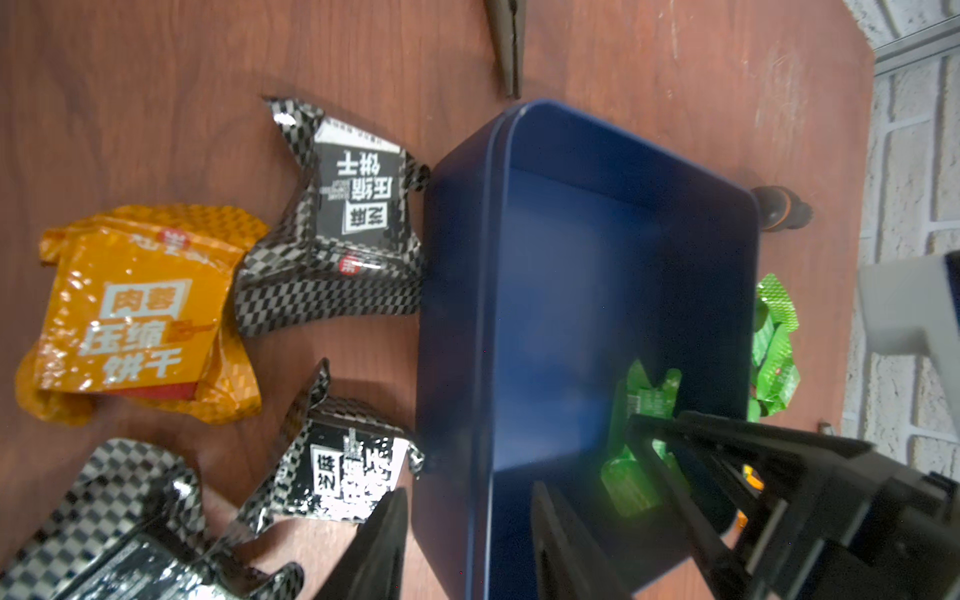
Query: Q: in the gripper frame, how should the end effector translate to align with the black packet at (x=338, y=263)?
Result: Depth aside, aligning with the black packet at (x=338, y=263) needs a move of 4.7 centimetres left and 4.8 centimetres up.
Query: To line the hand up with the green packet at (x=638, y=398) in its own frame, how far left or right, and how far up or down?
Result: The in-plane displacement from the gripper axis to the green packet at (x=638, y=398) amounts to 10.3 centimetres right and 5.6 centimetres down.
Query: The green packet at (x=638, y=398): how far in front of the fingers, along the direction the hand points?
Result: The green packet at (x=638, y=398) lies ahead of the gripper tips, along the gripper axis, by 10.2 centimetres.
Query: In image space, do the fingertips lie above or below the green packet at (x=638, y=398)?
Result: The fingertips appear below the green packet at (x=638, y=398) in the picture.
